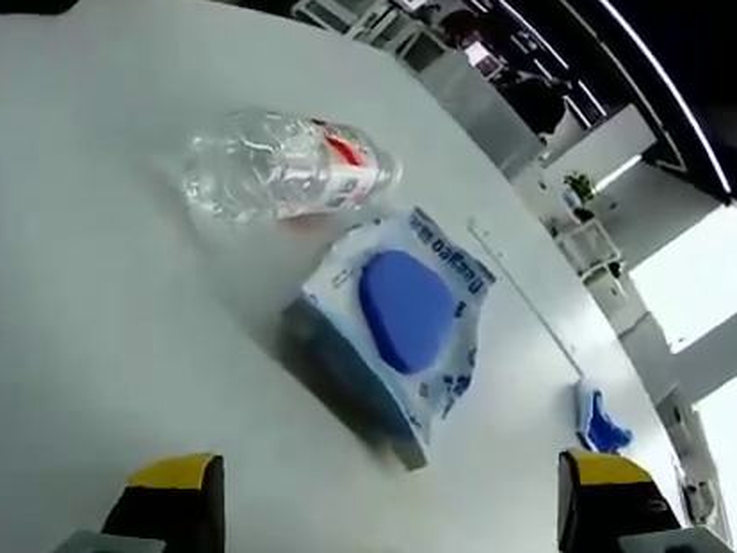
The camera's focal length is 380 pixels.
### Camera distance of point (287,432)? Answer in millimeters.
~149 mm

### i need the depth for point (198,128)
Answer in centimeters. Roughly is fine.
~22 cm

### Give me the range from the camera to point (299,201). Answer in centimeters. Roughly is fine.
~20 cm

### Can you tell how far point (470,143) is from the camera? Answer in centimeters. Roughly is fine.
~89 cm

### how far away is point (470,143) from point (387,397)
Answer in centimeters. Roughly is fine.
~87 cm

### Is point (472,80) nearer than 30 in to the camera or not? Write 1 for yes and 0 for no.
0

